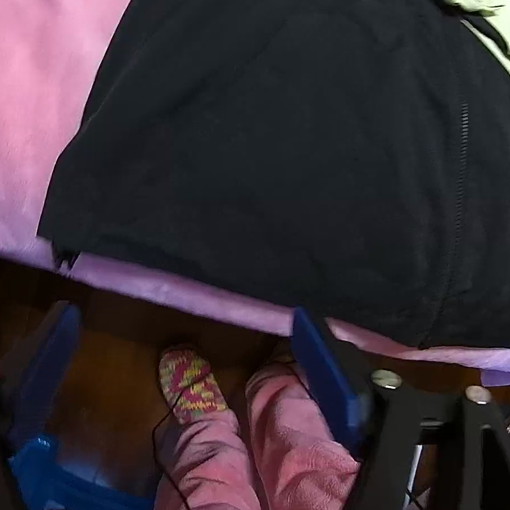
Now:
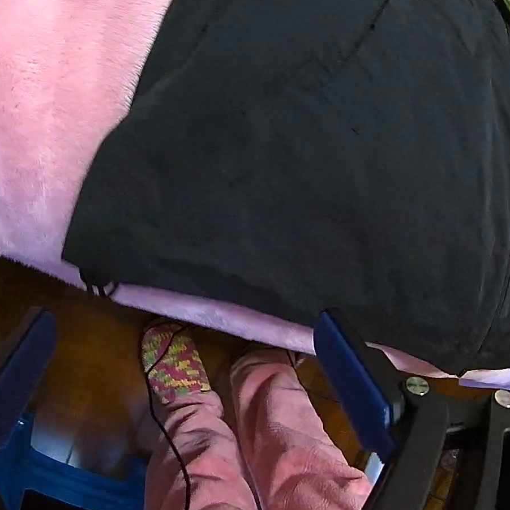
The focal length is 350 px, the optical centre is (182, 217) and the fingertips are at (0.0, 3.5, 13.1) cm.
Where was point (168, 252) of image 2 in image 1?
[106, 229]
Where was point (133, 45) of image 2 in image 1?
[78, 95]
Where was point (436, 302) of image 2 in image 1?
[363, 271]
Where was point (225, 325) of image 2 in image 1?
[174, 300]
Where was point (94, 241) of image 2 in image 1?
[59, 228]
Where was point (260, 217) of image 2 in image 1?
[171, 203]
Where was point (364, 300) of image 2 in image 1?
[276, 270]
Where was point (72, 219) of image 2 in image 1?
[43, 211]
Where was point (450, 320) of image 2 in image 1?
[388, 290]
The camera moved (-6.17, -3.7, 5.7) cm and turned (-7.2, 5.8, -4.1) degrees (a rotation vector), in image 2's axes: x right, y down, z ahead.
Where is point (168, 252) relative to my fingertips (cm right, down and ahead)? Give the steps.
In image 1: (106, 229)
Lens distortion: small
Corrected for the turn = (106, 229) rotated by (7.2, -5.8, 4.1) degrees = (68, 178)
Parallax in x = 68 - 168 = -100 px
Pixels from centre = 68 - 182 = -114 px
Depth = (focal length * move right - pixels from centre * move ahead) / parallax = (350 * (-6.17) - (-114) * 5.7) / (-100) = (-2159.5 - (-649.8)) / (-100) = -1509.7 / (-100) = 15.1 cm
Right of the camera = (x - centre x) * depth / focal length = (168 - 182) * 15.1 / 350 = -0.6 cm
Down from the camera = (y - centre y) * depth / focal length = (252 - 217) * 15.1 / 350 = 1.5 cm
Offset = (right, down, depth) - fingertips = (-0.6, 1.5, 15.1) - (0.0, 3.5, 13.1) = (-0.6, -2.0, 2.0) cm
Is that point where the fingertips would close? no
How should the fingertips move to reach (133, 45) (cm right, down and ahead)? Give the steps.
In image 1: (78, 95)
Lens distortion: too large to triangulate
Estimated depth ≈ 13.8 cm
Right of the camera ≈ -2.1 cm
Down from the camera ≈ -7.5 cm
Offset = (right, down, depth) - fingertips = (-2.1, -7.5, 13.8) - (0.0, 3.5, 13.1) = (-2.1, -11.0, 0.7) cm
Is that point where the fingertips would close? no
